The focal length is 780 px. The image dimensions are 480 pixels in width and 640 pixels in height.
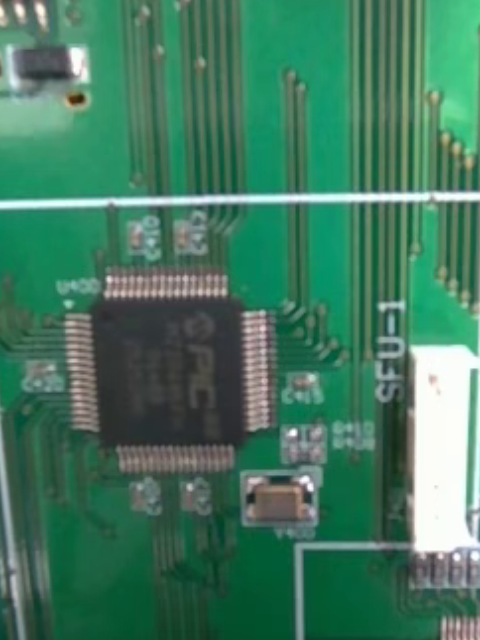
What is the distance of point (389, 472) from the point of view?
51 mm

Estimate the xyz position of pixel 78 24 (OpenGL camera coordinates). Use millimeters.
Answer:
(-9, 17, -49)

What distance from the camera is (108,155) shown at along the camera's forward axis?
50mm

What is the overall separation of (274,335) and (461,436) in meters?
0.014

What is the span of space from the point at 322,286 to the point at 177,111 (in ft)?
0.045

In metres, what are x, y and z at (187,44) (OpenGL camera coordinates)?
(-0.003, 0.016, -0.049)

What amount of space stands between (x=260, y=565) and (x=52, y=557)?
0.015 meters

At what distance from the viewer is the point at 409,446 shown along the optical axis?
5.0 centimetres

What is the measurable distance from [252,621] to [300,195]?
0.030 meters

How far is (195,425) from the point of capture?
0.052 m

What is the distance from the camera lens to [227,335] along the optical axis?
0.166ft

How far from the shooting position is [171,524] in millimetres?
53

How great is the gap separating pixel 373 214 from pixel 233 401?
0.049 feet

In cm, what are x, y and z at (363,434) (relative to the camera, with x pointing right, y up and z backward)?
(0.8, -0.8, -5.1)

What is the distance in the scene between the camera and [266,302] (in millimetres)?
50

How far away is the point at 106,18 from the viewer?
49mm

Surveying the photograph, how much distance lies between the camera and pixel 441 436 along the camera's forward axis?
0.049 m
